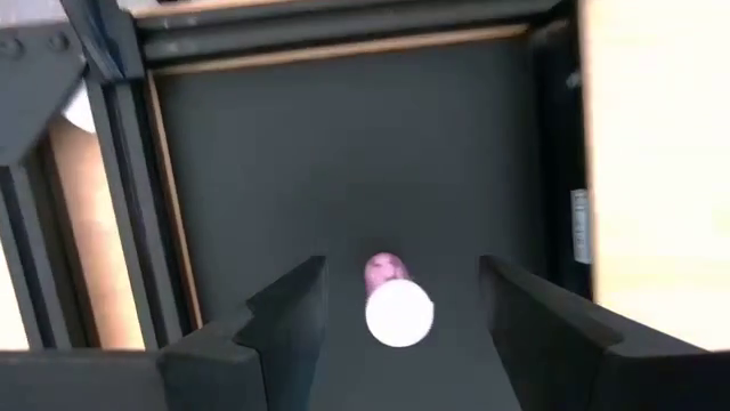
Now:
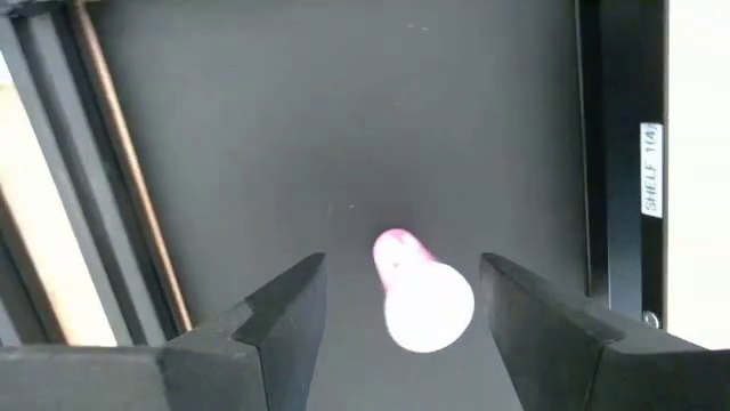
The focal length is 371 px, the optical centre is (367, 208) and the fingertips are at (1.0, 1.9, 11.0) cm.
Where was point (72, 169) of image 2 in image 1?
[129, 200]
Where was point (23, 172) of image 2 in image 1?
[90, 200]
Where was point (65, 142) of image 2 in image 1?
[127, 179]
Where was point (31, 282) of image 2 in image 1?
[79, 285]
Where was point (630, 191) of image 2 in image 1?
[568, 242]
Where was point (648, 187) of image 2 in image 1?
[578, 239]
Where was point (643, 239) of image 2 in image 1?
[577, 280]
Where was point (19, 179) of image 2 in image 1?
[82, 206]
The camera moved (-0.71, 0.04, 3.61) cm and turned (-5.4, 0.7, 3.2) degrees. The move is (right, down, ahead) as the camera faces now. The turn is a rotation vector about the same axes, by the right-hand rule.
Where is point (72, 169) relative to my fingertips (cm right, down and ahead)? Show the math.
Same point in image 1: (129, 200)
Lens distortion: small
With the camera's turn undone = (129, 200) rotated by (5.4, -0.7, -3.2) degrees = (120, 178)
Parallax in x = 120 - 72 = 48 px
Pixels from centre = 120 - 367 = -247 px
Depth = (focal length × move right - pixels from centre × move ahead) / parallax = (371 × (-0.71) - (-247) × 3.61) / 48 = (-263.41 - (-891.67)) / 48 = 628.26 / 48 = 13.1 cm
Right of the camera ≈ -10.6 cm
Down from the camera ≈ -1.4 cm
From the fingertips = (right, down, depth) - fingertips = (-10.6, -1.4, 13.1) - (1.0, 1.9, 11.0) = (-11.6, -3.3, 2.1) cm
Is that point where the fingertips would close? no
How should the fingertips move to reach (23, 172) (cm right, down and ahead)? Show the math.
Same point in image 1: (90, 200)
Lens distortion: small
With the camera's turn undone = (90, 200) rotated by (5.4, -0.7, -3.2) degrees = (81, 181)
Parallax in x = 81 - 23 = 58 px
Pixels from centre = 81 - 367 = -286 px
Depth = (focal length × move right - pixels from centre × move ahead) / parallax = (371 × (-0.71) - (-286) × 3.61) / 58 = (-263.41 - (-1032.46)) / 58 = 769.05 / 58 = 13.3 cm
Right of the camera ≈ -12.5 cm
Down from the camera ≈ -1.3 cm
From the fingertips = (right, down, depth) - fingertips = (-12.5, -1.3, 13.3) - (1.0, 1.9, 11.0) = (-13.5, -3.2, 2.3) cm
Is that point where the fingertips would close? no
